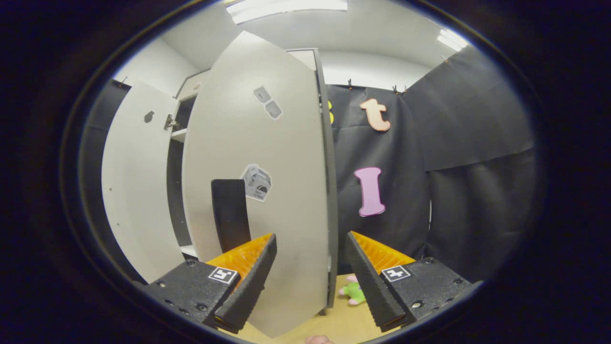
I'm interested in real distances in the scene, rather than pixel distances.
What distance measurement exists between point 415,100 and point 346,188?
34.33 inches

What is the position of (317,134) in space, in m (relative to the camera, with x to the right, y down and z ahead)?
(0.023, -0.095, 0.305)

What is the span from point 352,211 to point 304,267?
0.562 m

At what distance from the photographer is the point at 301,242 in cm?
27.9

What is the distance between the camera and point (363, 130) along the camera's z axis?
0.826 m

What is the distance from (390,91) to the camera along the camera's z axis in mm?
875

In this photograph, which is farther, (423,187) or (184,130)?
(423,187)

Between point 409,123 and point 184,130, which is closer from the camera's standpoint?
point 184,130

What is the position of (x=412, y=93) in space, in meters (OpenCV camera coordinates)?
(0.767, -0.672, 0.745)

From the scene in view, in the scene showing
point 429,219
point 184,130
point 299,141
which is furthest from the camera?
point 429,219

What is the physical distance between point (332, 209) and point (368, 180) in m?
0.560

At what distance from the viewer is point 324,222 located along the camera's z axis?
11.76 inches

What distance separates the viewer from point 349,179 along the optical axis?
801mm

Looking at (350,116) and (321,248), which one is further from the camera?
(350,116)

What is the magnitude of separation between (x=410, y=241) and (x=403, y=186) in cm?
43.3

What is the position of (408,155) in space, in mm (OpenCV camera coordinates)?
(638, -146, 792)

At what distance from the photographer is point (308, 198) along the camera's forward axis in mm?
288

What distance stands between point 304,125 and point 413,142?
872mm

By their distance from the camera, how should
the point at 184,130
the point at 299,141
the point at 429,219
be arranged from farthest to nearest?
the point at 429,219 > the point at 184,130 > the point at 299,141

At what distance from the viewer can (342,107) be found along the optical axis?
869 mm

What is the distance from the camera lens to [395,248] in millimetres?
751

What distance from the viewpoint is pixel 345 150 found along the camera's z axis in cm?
81.8

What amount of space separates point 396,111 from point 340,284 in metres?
1.258
